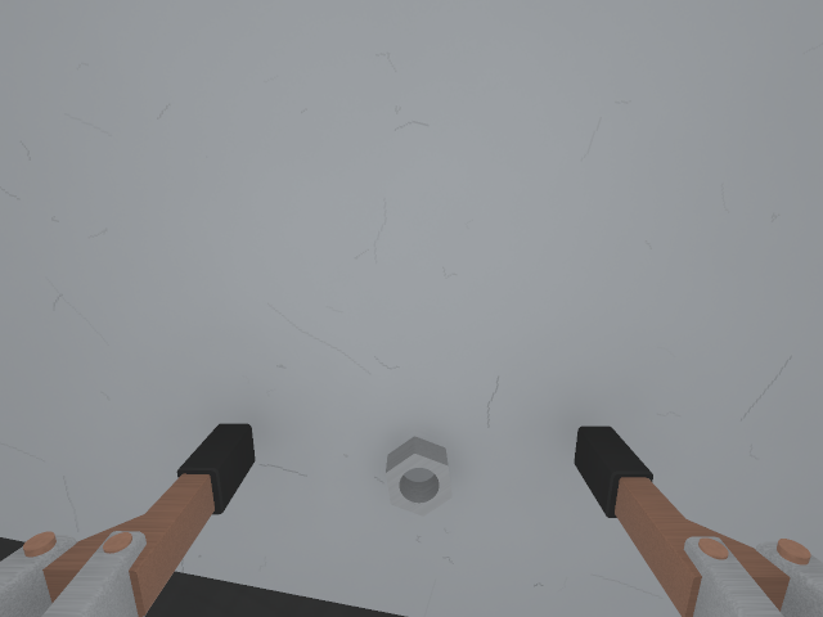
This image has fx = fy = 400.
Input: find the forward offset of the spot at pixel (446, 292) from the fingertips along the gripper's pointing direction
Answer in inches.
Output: 0.4 inches
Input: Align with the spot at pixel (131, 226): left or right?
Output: left
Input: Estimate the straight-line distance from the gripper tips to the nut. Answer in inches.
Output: 0.8 inches
